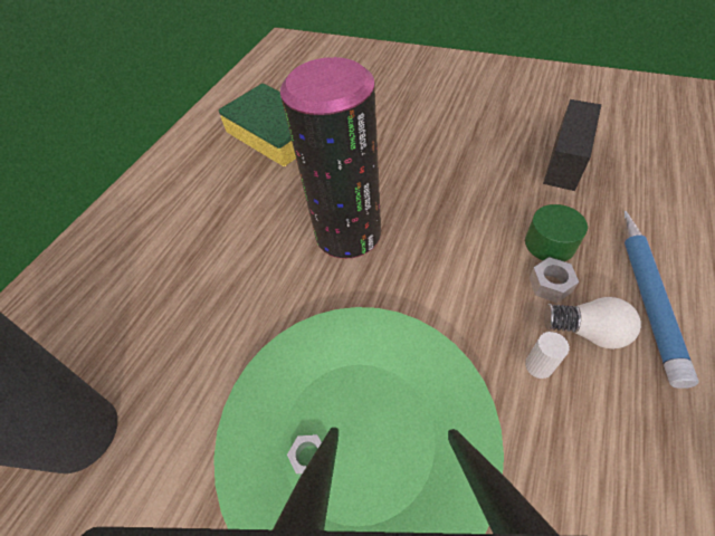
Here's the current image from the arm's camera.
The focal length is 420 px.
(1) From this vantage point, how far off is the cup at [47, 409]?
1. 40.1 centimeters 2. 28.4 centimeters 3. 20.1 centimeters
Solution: 3.
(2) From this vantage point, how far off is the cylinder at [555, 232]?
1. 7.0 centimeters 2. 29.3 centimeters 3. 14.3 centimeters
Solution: 2.
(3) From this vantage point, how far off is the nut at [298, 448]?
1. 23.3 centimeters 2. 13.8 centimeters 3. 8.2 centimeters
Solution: 1.
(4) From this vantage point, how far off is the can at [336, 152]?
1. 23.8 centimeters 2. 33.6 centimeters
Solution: 1.
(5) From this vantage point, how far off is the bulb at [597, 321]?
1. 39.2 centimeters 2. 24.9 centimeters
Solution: 2.
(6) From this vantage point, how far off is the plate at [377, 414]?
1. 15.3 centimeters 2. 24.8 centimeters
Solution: 2.
